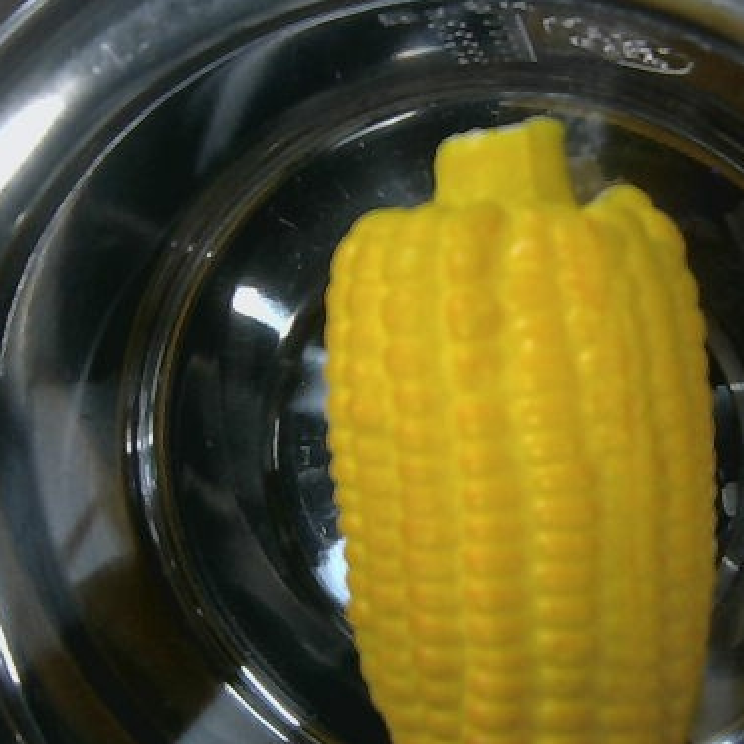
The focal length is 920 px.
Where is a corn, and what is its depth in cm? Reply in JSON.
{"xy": [522, 422], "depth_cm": 12.3}
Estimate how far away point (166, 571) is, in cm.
24.2
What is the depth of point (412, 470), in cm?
12.7
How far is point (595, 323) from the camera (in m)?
0.125
